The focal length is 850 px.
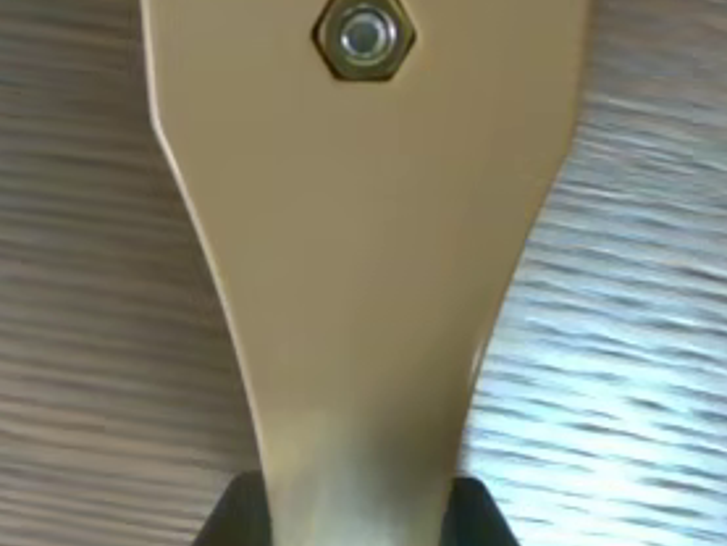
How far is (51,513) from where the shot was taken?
10.9cm

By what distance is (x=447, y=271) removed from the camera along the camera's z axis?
0.072 m

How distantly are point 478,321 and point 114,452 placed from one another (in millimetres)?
53

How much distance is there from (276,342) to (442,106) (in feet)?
0.083

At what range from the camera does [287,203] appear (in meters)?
0.068

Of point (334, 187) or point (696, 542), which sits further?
point (696, 542)

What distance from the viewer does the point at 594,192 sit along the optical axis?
0.289 feet

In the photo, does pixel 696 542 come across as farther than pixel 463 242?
Yes

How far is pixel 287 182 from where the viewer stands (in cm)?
6.8

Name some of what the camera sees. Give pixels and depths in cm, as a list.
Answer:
- tan-handled implement (358,208): 6.9 cm

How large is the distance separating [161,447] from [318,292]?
43 mm

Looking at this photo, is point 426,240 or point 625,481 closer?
point 426,240

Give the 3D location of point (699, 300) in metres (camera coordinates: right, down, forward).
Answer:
(0.036, 0.003, 0.093)

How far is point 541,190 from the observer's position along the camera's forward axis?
0.223 feet

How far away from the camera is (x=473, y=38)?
0.062 metres

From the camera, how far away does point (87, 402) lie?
101mm

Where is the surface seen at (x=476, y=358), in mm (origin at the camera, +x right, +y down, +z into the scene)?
(10, 7, 76)
